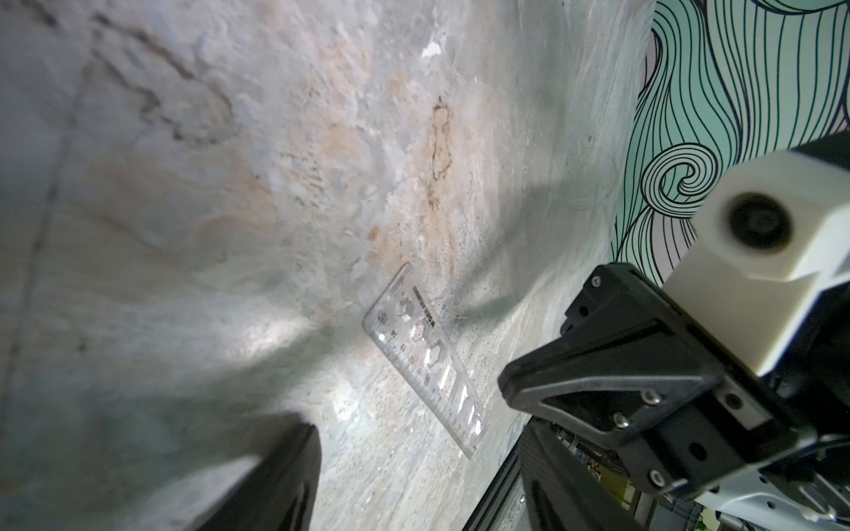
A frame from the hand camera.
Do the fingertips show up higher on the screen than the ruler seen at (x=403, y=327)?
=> No.
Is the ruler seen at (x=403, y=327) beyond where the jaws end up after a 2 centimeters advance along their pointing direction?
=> Yes.
